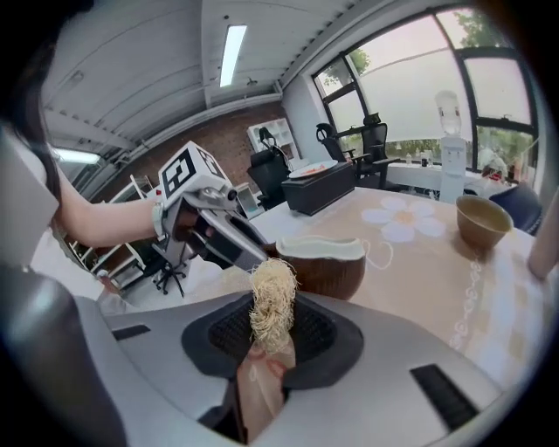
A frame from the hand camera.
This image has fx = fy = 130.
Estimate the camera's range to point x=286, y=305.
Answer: 0.08 m
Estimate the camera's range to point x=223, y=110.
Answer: 2.20 m
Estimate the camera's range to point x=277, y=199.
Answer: 1.76 m
